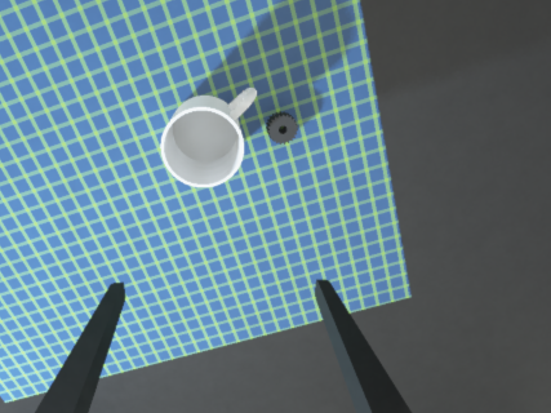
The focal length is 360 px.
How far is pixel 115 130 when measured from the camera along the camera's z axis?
0.420 meters

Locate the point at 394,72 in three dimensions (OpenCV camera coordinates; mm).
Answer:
(331, -389, 1070)

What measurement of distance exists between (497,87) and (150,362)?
1.180 meters

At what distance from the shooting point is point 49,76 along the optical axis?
379 mm

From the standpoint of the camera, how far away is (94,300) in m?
0.522

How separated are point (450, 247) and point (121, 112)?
125.9cm

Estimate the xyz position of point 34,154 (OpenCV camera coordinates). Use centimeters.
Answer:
(-31.2, -6.7, 41.5)

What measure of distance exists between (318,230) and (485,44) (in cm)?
90.5

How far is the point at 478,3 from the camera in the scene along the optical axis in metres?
1.025

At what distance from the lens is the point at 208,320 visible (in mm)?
568

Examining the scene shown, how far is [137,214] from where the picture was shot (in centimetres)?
47.3

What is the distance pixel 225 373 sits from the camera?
58.62 inches

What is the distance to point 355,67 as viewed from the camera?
43.6 cm
